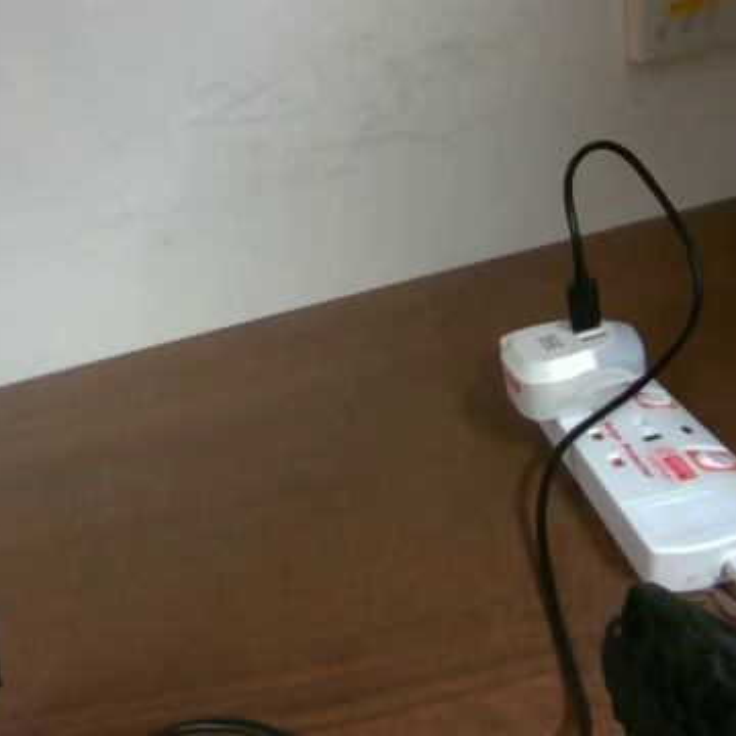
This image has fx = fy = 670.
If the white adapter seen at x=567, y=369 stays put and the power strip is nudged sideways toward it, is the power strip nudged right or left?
Left.

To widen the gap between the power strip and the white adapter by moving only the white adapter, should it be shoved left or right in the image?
Left.

